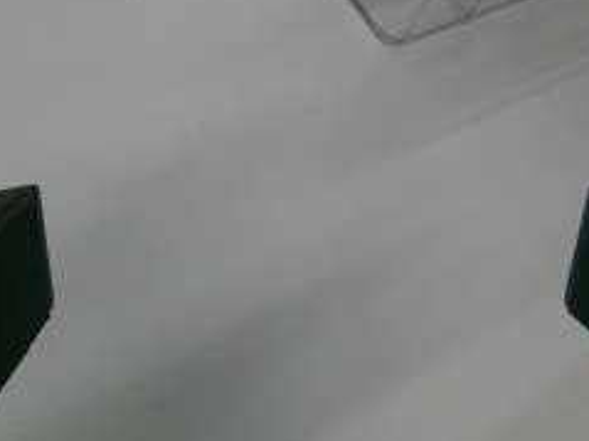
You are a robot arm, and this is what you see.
Q1. which is nearer, the surface at <459, 48> or the surface at <62, 368>
A1. Closer: the surface at <62, 368>

Q2. which is nearer, the surface at <439, 107> or the surface at <43, 405>
A2. Closer: the surface at <43, 405>

Q3. which is nearer, the surface at <75, 365> or the surface at <375, 13>
A3. Closer: the surface at <75, 365>

Q4. For this image, determine the depth of the surface at <587, 99>.
A4. 22.6 centimetres.

